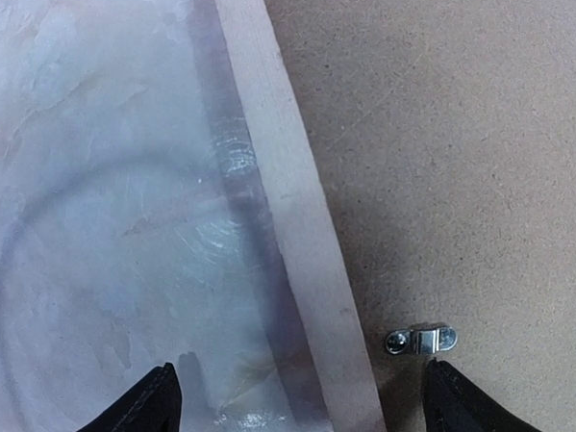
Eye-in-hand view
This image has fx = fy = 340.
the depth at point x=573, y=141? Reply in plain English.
About 100 mm.
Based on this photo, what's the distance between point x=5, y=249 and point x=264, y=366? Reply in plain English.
About 119 mm.
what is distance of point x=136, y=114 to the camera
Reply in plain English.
It's roughly 111 mm from the lens.
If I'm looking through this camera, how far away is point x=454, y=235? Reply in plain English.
About 100 mm from the camera.
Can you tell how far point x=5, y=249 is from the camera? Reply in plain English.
Maybe 109 mm.
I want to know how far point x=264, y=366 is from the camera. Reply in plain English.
It's roughly 107 mm from the lens.
